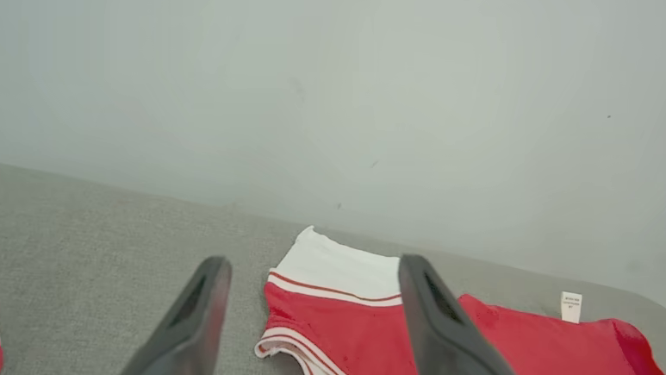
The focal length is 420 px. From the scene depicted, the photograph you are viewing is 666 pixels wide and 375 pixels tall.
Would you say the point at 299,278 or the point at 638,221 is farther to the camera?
the point at 638,221

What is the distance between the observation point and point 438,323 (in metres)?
0.08

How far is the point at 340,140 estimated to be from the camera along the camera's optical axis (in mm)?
681

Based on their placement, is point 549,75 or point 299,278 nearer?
point 299,278

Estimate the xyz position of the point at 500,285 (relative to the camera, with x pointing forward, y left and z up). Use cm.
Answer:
(48.3, -18.7, -11.1)

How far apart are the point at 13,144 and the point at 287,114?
0.39 m

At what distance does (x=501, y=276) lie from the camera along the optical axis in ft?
1.70

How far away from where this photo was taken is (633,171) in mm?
839

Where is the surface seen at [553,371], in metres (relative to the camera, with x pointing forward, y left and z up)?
(0.350, -0.180, -0.152)

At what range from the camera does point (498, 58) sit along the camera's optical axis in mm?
667

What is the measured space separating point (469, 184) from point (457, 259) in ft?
0.96

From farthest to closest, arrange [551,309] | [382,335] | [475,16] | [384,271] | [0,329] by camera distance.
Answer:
[475,16]
[551,309]
[384,271]
[382,335]
[0,329]

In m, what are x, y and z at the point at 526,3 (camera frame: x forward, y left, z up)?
(0.634, -0.277, 0.263)

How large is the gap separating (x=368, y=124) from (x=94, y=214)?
1.437ft

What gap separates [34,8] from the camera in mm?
497

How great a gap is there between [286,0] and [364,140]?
238mm

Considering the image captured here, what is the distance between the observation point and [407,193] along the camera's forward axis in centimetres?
76.1

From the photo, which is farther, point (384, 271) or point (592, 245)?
point (592, 245)

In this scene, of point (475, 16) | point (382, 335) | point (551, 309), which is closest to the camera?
point (382, 335)

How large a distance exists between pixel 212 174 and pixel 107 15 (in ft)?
0.85

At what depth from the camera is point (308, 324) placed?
0.28 metres

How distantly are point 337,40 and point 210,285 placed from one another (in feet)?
1.84

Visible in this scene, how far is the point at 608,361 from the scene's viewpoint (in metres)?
0.39
